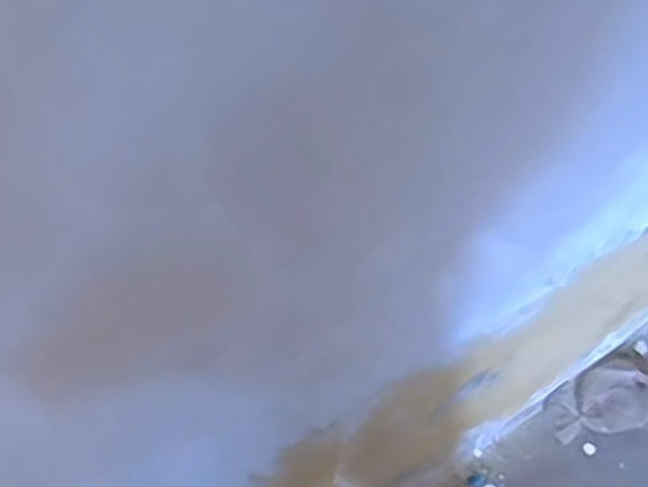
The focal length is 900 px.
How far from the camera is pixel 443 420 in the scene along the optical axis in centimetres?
134.2

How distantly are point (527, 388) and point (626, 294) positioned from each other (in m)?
0.241

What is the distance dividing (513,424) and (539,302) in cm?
46.0

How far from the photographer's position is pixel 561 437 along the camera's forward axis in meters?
1.635

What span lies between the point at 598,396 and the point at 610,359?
0.090 meters

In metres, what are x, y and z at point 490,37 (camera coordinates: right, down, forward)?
(0.220, -0.271, 1.216)

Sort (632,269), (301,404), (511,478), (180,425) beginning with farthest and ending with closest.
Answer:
1. (511,478)
2. (632,269)
3. (301,404)
4. (180,425)

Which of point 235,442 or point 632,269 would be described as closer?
point 235,442

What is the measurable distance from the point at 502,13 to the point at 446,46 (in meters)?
0.396

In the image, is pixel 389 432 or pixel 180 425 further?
pixel 389 432

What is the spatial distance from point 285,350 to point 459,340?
0.301 metres

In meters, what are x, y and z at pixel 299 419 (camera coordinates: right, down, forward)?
(-0.028, 0.193, 0.985)

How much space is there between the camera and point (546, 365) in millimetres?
1578

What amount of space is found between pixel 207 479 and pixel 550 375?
0.833 m

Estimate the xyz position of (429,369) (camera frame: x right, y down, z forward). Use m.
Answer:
(0.129, 0.155, 1.109)

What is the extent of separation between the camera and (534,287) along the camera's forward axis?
3.824 feet

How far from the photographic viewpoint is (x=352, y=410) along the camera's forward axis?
1060 mm

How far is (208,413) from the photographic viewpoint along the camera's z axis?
0.888 m

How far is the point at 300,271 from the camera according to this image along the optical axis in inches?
33.59

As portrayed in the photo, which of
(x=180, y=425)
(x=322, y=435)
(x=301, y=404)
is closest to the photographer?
(x=180, y=425)

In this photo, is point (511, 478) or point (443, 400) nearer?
point (443, 400)

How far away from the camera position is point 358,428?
111.5 centimetres

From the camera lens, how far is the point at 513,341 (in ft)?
4.131
